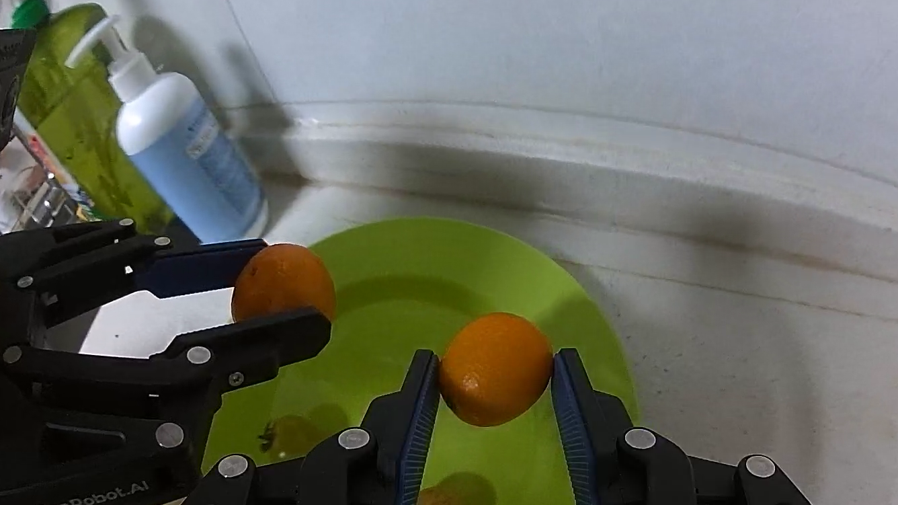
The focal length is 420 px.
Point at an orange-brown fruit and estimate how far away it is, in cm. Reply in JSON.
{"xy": [495, 370], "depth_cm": 10.7}
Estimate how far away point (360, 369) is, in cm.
19.2
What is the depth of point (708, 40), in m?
0.139
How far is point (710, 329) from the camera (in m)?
0.185
